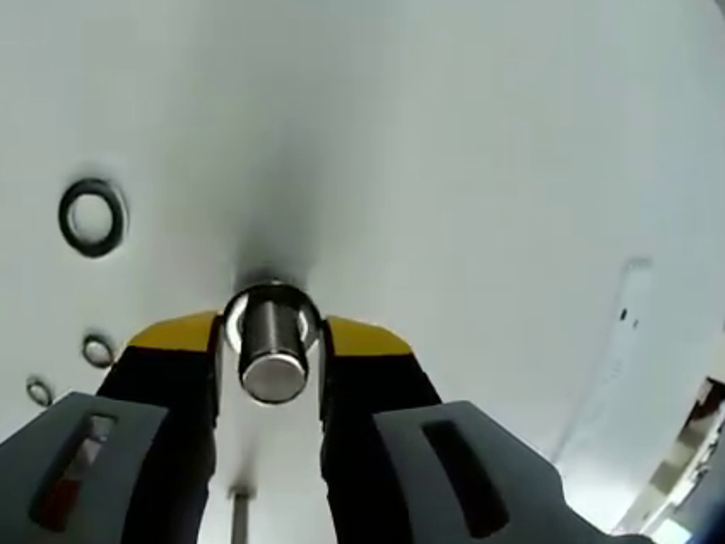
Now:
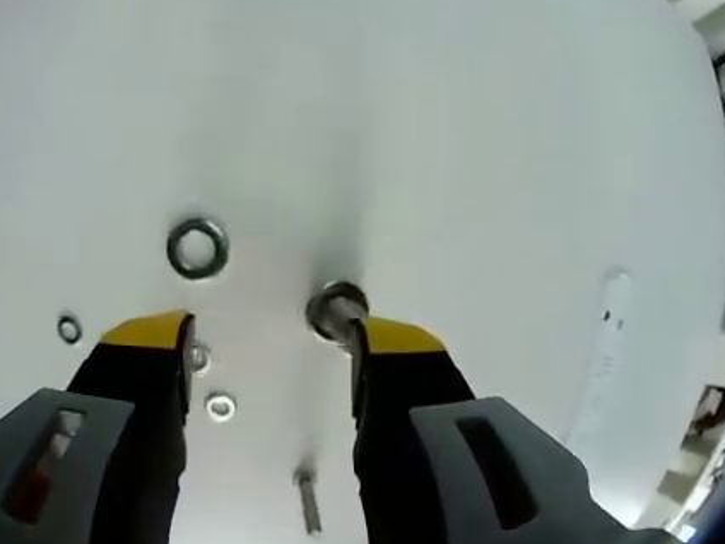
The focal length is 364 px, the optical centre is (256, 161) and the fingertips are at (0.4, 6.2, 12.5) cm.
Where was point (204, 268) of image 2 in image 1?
[100, 241]
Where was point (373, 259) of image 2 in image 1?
[325, 242]
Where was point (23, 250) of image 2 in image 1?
out of view
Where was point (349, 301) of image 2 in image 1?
[290, 298]
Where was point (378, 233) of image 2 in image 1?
[332, 214]
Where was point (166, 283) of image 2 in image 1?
[65, 258]
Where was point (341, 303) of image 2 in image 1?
[279, 299]
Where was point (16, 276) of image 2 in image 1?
out of view
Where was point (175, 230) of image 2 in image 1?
[67, 194]
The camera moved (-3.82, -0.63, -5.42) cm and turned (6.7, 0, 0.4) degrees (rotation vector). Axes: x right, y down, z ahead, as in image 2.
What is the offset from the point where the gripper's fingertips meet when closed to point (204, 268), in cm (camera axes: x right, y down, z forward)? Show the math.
Same point in image 1: (100, 241)
Lens distortion: large, but it has little effect on this depth
With the camera's turn undone = (100, 241) rotated by (-6.7, 0, -0.4) degrees = (95, 288)
Disparity in x = 95 - 204 = -109 px
Pixels from centre = 95 - 256 = -161 px
Depth = (focal length × move right - pixels from centre × move ahead) / disparity = (364 × (-3.82) - (-161) × (-5.42)) / (-109) = (-1390.48 - 872.62) / (-109) = -2263.1 / (-109) = 20.8 cm
Right of the camera ≈ -3.1 cm
Down from the camera ≈ 6.3 cm
From the fingertips = (right, down, depth) - fingertips = (-3.1, 6.3, 20.8) - (0.4, 6.2, 12.5) = (-3.5, 0.1, 8.3) cm
Between the fingers? no
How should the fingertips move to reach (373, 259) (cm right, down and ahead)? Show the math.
Same point in image 1: (325, 242)
Lens distortion: too large to triangulate
Depth ≈ 19.8 cm
Right of the camera ≈ 6.8 cm
Down from the camera ≈ 5.7 cm
From the fingertips = (right, down, depth) - fingertips = (6.8, 5.7, 19.8) - (0.4, 6.2, 12.5) = (6.4, -0.5, 7.3) cm
Between the fingers? no
